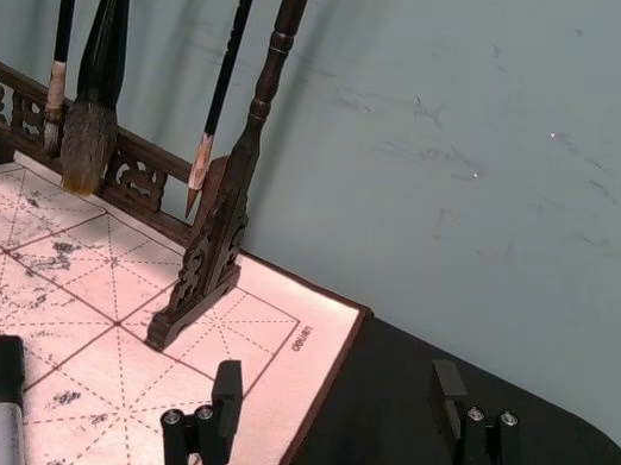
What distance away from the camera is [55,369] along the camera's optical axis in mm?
270

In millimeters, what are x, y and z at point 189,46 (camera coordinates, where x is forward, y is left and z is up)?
(406, 105, 162)

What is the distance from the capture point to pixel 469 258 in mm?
393

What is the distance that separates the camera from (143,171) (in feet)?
1.077

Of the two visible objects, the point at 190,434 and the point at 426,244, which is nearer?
the point at 190,434

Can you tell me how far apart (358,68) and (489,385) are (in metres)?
0.281

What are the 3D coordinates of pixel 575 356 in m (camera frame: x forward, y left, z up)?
(0.393, -0.225, -0.105)

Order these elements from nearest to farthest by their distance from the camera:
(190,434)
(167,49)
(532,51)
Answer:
1. (190,434)
2. (532,51)
3. (167,49)

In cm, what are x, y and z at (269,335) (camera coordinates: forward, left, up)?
(35.6, 3.1, -7.8)

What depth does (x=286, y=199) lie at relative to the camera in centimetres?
42.5

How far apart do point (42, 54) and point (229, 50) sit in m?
0.292

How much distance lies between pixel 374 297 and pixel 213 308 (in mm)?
150

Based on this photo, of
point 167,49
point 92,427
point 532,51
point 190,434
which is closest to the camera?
point 190,434

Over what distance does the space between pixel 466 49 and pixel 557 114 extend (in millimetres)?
82

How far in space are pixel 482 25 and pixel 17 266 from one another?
0.373 metres

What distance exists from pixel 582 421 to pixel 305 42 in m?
0.383

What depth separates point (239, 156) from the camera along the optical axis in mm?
290

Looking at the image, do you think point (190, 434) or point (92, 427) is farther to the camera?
point (92, 427)

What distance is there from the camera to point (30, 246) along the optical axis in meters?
0.348

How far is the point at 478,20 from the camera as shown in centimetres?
33.6

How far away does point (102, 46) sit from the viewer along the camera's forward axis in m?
0.280

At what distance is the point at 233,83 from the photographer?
0.406 m
